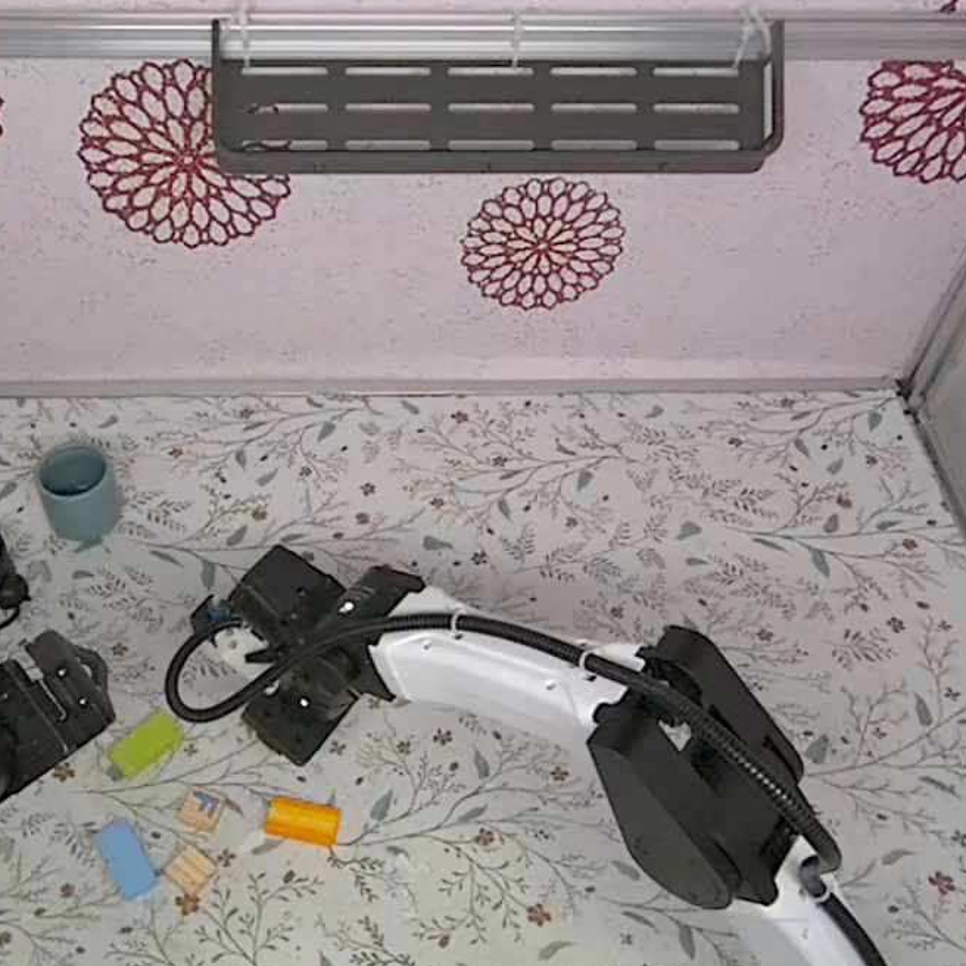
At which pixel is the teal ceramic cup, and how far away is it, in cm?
(83, 492), 105.6 cm
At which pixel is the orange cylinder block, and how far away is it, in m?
(317, 825), 0.904 m
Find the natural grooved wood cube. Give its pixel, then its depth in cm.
(190, 868), 87.9 cm
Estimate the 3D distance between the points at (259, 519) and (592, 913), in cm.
49.4
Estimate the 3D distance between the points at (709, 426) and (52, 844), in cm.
80.0
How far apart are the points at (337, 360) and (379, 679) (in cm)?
61.3
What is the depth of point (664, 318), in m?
1.234
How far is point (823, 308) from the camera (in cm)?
122.2
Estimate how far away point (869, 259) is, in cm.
115.8
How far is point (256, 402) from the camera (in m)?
1.236
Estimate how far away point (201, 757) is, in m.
0.955
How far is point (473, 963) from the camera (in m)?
0.847
